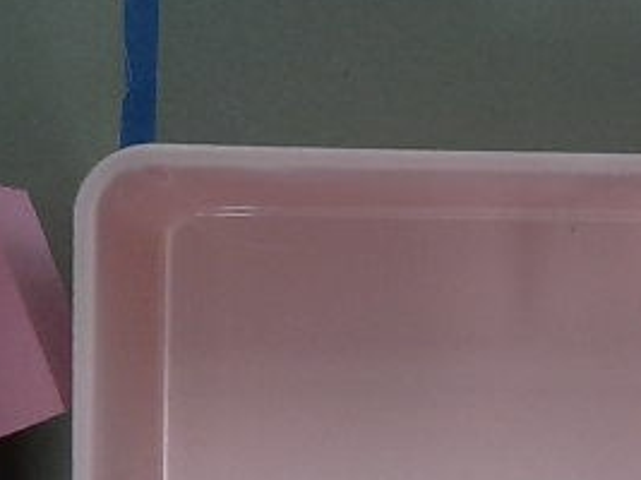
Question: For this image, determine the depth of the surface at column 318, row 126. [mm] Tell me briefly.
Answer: 329 mm from the camera.

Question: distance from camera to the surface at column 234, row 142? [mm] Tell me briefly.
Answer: Somewhere near 328 mm.

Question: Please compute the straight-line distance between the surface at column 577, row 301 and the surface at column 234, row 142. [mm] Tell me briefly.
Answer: Looks like 113 mm.

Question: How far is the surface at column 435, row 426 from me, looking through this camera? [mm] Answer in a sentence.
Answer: I'd say 330 mm.

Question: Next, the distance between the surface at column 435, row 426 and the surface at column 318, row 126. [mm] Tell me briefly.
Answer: roughly 96 mm

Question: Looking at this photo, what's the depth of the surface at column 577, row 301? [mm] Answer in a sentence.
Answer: The camera is 332 mm from the surface at column 577, row 301.

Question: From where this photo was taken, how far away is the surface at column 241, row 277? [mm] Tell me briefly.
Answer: Around 326 mm.

